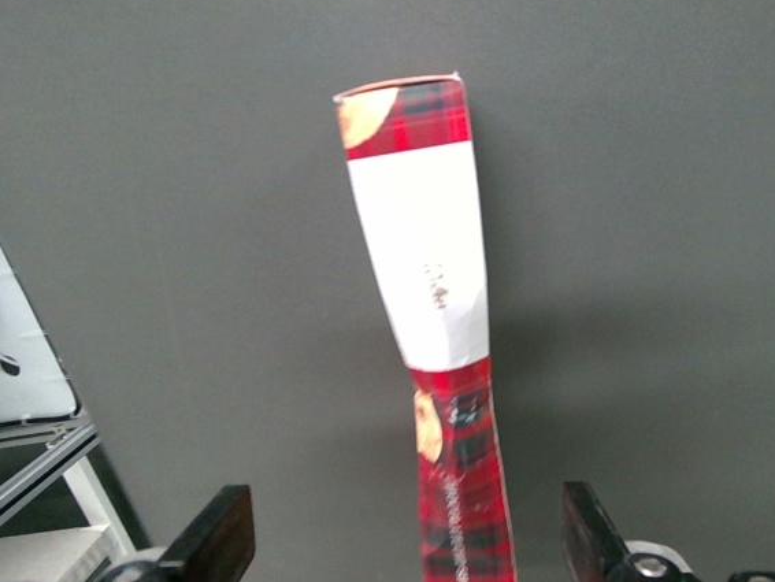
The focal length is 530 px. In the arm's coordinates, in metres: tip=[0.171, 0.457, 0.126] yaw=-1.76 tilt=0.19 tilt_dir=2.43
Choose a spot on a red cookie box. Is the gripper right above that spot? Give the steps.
Red cookie box: pixel (418, 240)
Spot straight below the gripper: (417, 425)
Gap right in the image ≈ 0.003 m
Gap up in the image ≈ 0.070 m
Image right, in the arm's axes = (cos(yaw), sin(yaw)) = (cos(-1.76), sin(-1.76)) = (-0.188, -0.982)
Image up, in the arm's axes = (-sin(yaw), cos(yaw)) = (0.982, -0.188)
Move = gap right * image right + gap up * image up = 0.003 * (-0.188, -0.982) + 0.070 * (0.982, -0.188) = (0.068, -0.016) m
Goal = tip + move = (0.171, 0.457) + (0.068, -0.016) = (0.239, 0.441) m
Length of the move = sqrt(0.068^2 + (-0.016)^2) = 0.070 m
Lined up (within 0.02 m)? 0.070 >= 0.02, so no
